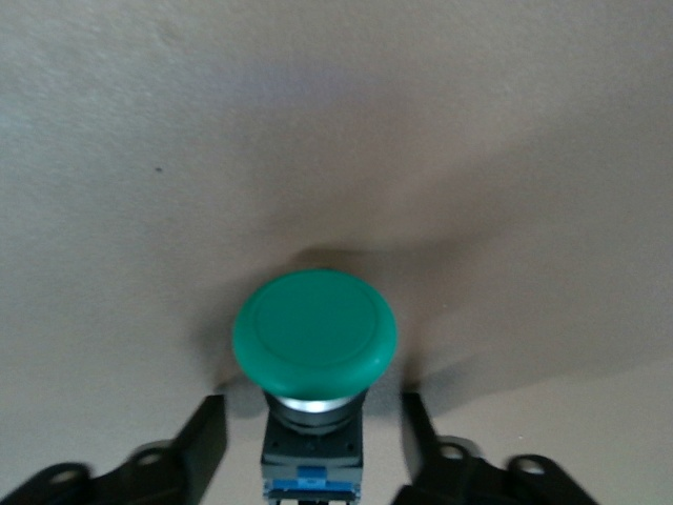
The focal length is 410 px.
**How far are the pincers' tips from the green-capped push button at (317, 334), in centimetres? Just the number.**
8.6

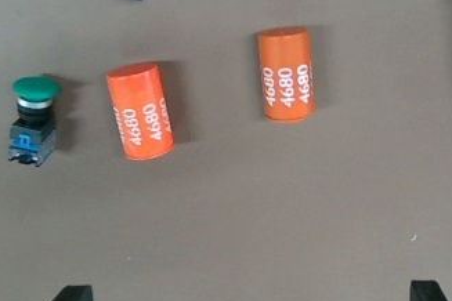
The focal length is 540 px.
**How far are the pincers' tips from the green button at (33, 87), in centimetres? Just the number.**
39.1

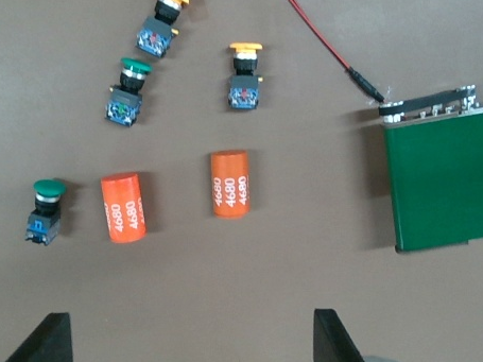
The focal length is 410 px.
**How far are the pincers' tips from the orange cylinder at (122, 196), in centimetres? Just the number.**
35.6

